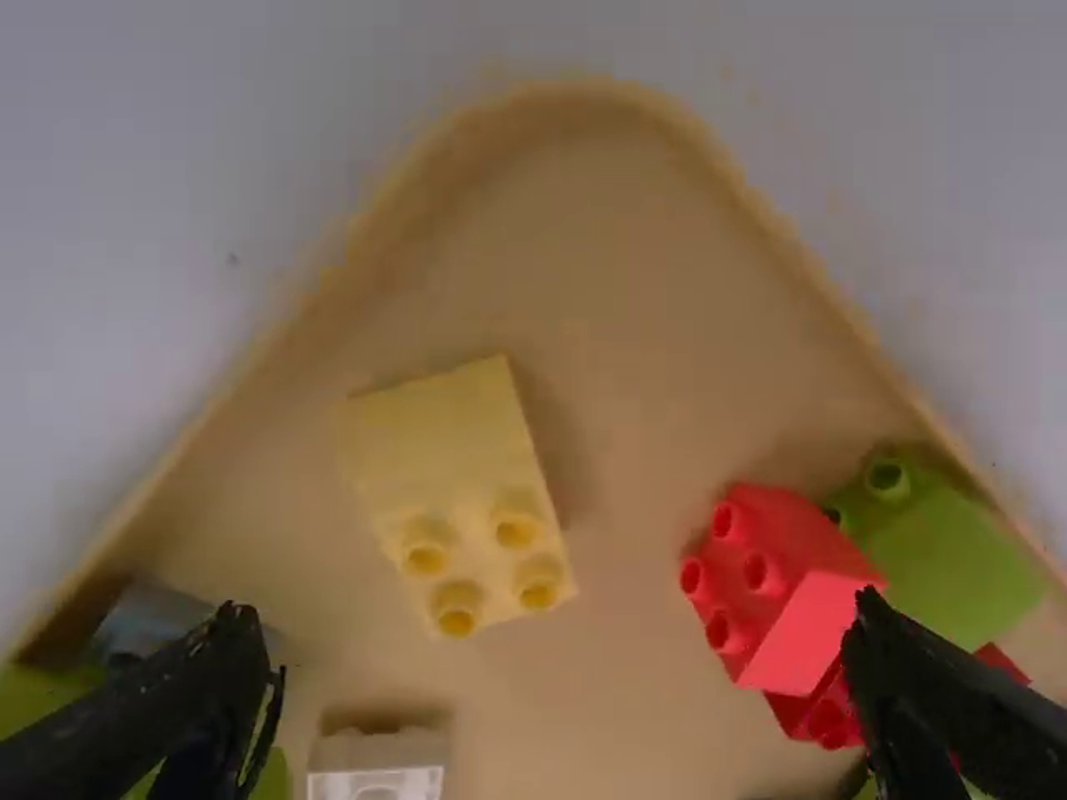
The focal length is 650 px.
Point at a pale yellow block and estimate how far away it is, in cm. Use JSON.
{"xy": [459, 490], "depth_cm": 11.5}
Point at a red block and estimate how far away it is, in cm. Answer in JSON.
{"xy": [776, 584], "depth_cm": 12.5}
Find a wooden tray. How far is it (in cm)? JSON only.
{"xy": [634, 269], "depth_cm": 12.1}
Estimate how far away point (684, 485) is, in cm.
14.6
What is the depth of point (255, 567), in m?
0.14
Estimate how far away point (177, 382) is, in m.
0.12
